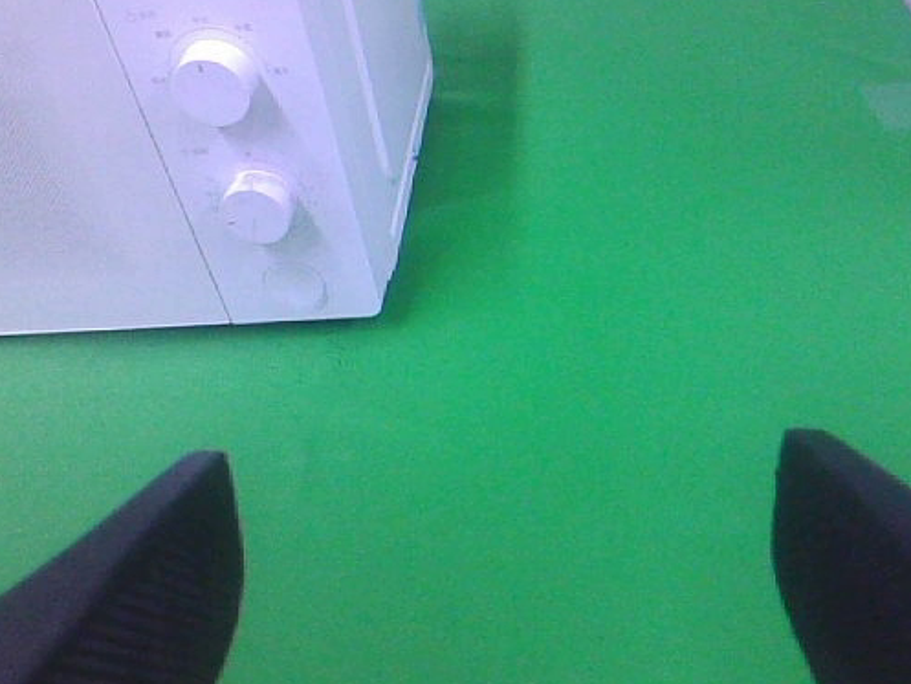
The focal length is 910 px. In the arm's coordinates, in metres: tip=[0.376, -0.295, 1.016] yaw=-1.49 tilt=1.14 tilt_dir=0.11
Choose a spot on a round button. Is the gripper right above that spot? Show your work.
Round button: at (217, 77)
Going straight down, the gripper lands: below the image
Offset right in the image ~ -0.127 m
Offset up in the image ~ 0.295 m
Image right, in the arm's axes = (cos(yaw), sin(yaw)) = (cos(-1.49), sin(-1.49)) = (0.081, -0.997)
Image up, in the arm's axes = (-sin(yaw), cos(yaw)) = (0.997, 0.081)
Move = offset right * image right + offset up * image up = -0.127 * (0.081, -0.997) + 0.295 * (0.997, 0.081) = (0.284, 0.151) m
Target = tip + move = (0.376, -0.295) + (0.284, 0.151) = (0.660, -0.144) m
Length of the move = sqrt(0.284**2 + 0.151**2) = 0.322 m
Lined up (within 0.02 m)? 0.322 >= 0.02, so no
